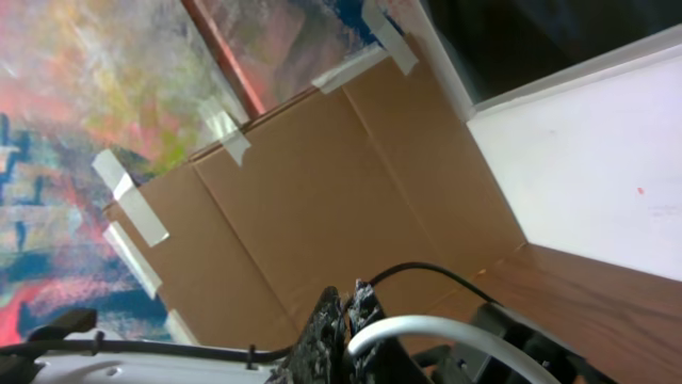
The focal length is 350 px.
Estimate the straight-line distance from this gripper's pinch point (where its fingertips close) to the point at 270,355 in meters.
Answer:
0.157

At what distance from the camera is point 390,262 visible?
83.1 centimetres

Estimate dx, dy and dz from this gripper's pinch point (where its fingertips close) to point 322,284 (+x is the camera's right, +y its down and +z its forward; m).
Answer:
(-0.036, 0.184, 0.715)

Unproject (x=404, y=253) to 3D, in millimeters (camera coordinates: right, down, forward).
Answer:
(160, 151, 835)

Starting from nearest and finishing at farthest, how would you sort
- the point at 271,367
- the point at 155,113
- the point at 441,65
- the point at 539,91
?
the point at 271,367 < the point at 539,91 < the point at 155,113 < the point at 441,65

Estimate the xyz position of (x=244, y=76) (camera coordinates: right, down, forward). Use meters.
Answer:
(-0.208, -0.254, 0.768)

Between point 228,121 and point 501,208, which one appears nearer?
point 228,121

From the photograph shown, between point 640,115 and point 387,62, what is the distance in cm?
49.4

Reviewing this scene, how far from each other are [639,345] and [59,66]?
114.3cm

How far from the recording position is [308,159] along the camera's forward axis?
791 mm

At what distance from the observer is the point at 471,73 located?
814 mm

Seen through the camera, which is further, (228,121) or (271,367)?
(228,121)

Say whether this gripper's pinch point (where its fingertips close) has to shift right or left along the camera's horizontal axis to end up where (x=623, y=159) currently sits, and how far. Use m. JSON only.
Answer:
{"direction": "right", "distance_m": 0.435}

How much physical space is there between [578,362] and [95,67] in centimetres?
91.6

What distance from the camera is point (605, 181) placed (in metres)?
0.570

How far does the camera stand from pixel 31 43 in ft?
2.325

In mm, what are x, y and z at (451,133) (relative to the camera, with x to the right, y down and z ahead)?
(273, -136, 832)

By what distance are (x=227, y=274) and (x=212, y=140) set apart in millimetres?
302

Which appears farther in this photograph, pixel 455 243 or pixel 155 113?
pixel 455 243

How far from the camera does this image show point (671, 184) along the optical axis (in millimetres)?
476

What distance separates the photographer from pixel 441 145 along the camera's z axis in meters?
0.830

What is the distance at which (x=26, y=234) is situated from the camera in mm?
722

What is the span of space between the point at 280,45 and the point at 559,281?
772mm

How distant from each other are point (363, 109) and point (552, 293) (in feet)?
1.792

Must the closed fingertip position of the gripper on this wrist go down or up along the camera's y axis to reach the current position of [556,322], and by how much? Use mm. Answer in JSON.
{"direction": "down", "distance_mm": 197}

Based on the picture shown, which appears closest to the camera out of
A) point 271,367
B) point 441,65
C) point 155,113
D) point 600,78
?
point 271,367

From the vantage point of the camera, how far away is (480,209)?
85.1 cm
